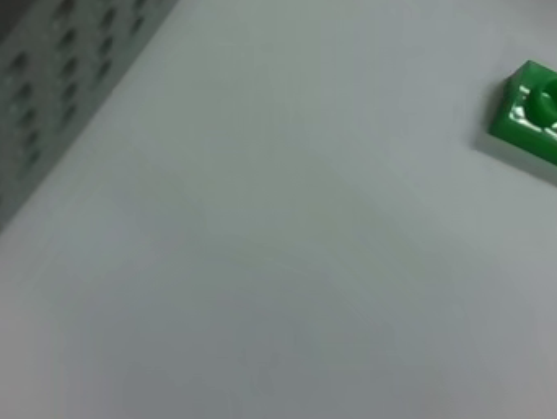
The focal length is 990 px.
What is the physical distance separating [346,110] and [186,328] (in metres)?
0.060

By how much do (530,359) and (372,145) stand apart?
0.184ft

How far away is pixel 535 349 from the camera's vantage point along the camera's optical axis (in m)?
0.216

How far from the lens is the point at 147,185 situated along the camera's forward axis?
0.207m

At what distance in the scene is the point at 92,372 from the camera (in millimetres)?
195

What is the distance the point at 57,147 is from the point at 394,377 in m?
0.084

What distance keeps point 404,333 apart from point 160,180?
0.061 metres

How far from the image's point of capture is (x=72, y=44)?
143 millimetres

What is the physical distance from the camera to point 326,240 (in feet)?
0.696

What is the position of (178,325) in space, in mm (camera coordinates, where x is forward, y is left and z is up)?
(201, 20, -24)

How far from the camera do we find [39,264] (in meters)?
0.198

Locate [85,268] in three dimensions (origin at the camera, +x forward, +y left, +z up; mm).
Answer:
(200, 39, -12)

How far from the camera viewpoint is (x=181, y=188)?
0.682 feet

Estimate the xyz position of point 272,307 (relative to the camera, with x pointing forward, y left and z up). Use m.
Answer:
(0.206, 0.001, -0.020)

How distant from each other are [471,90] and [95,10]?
0.110 metres

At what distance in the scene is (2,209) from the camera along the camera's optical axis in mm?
171

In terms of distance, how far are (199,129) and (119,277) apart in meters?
0.037

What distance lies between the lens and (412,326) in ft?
0.694
